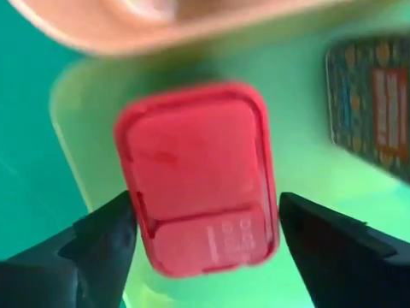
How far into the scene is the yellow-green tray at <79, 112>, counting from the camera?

0.160 meters

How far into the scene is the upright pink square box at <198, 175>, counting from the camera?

0.088 meters

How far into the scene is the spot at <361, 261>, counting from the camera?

0.068 meters

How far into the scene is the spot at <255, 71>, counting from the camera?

0.156 meters

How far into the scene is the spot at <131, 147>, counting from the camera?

0.084 meters

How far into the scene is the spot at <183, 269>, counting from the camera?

0.098 meters

